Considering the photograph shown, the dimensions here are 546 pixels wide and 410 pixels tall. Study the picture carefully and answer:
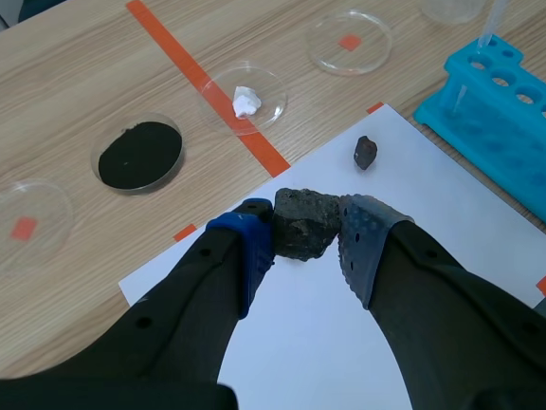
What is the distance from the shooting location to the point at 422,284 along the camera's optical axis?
9.5 cm

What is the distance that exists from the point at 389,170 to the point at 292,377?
0.192m

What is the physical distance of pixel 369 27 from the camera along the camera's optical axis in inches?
16.43

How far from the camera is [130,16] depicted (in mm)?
459

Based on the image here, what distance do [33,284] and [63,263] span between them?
2.8 cm

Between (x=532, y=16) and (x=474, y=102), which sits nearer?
(x=474, y=102)

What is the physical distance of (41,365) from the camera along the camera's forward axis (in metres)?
0.279

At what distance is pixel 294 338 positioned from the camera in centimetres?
27.3

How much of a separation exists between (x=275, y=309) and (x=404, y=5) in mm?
375

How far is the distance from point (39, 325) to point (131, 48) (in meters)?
0.311

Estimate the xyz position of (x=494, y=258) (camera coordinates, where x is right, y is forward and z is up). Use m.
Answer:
(0.174, 0.289, -0.042)

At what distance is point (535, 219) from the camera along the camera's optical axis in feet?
0.988

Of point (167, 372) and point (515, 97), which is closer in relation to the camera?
point (167, 372)

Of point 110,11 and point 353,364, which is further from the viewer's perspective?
point 110,11

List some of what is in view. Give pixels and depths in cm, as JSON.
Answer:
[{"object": "dark grey mineral", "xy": [301, 224], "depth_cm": 13.8}, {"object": "white paper", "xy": [327, 359], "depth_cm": 26.5}]

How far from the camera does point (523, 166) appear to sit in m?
0.302

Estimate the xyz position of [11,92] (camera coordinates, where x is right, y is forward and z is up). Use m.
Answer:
(-0.292, 0.416, 0.126)

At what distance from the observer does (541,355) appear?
0.212 ft
